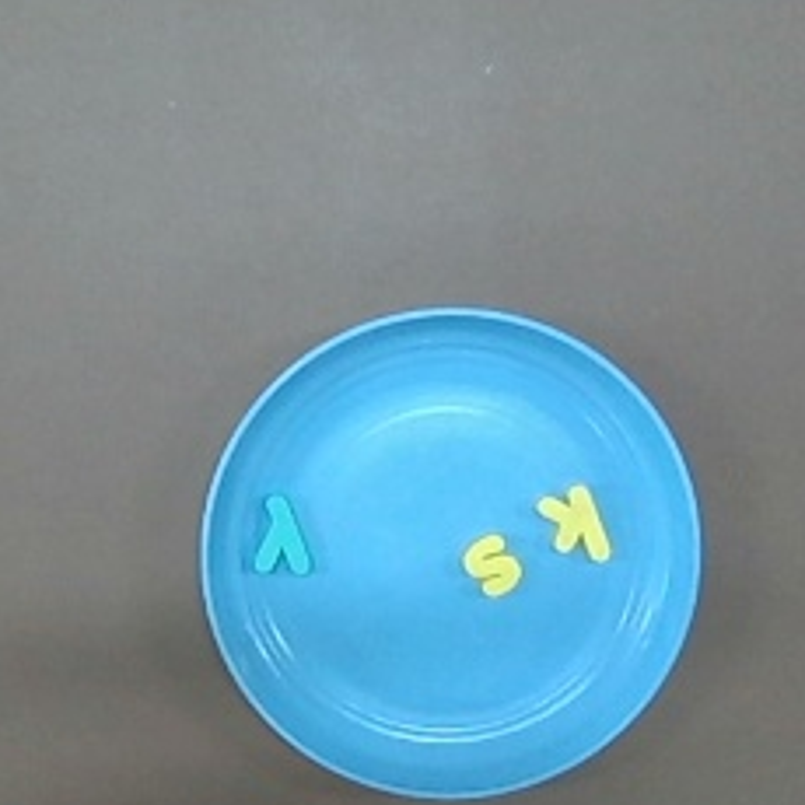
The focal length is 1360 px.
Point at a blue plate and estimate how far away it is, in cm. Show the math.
Location: (449, 512)
Endpoints: (204, 554), (698, 554)
Size in pixels = 698 - 204 = 494 px
Actual size: about 19.5 cm
Depth = focal length * actual size / size in pixels = 1360 * 19.5 / 494 = 53.7 cm
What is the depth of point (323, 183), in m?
0.539
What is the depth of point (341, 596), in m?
0.557
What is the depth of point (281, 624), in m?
0.555
